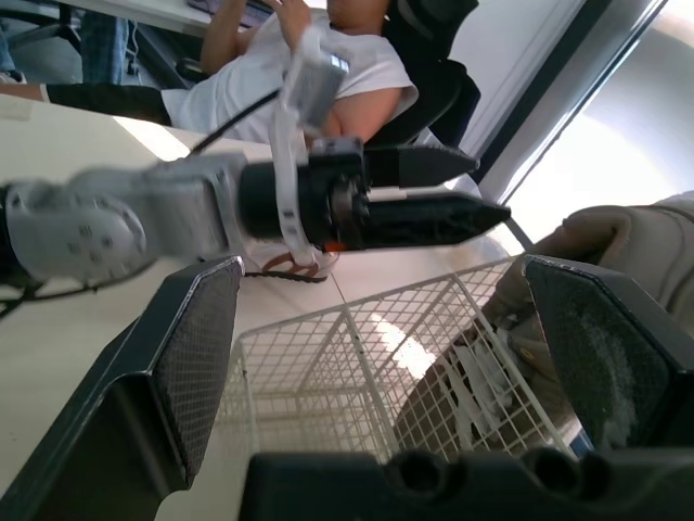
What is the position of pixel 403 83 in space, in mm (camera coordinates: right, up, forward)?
(131, 415, 1004)

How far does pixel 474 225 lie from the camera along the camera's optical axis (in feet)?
0.687

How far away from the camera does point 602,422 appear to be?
0.072 metres

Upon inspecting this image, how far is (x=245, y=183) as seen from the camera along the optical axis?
0.726 feet

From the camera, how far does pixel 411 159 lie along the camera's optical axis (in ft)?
0.837

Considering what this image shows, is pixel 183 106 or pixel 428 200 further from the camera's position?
pixel 183 106

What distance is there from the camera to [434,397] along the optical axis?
326 mm

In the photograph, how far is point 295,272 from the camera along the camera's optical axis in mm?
488

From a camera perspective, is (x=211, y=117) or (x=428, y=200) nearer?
(x=428, y=200)

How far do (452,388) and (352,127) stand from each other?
75.5 cm

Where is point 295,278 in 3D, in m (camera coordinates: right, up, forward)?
(-0.062, -0.023, 0.495)

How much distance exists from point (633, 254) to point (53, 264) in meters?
0.283

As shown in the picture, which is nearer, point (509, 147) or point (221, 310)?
point (221, 310)

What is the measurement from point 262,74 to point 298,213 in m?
0.833

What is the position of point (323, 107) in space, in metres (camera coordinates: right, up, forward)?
(-0.013, 0.077, 0.217)

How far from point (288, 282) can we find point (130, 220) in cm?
28.1

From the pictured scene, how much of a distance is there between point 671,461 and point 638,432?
0.018 m

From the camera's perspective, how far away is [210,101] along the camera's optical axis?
93.0 centimetres

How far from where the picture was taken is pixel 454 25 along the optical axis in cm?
99.7

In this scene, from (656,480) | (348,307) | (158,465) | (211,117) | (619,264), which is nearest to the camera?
(656,480)

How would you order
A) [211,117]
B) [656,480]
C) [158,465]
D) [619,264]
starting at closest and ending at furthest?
1. [656,480]
2. [158,465]
3. [619,264]
4. [211,117]

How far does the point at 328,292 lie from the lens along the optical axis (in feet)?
1.659

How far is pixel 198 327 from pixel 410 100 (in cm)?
105.2
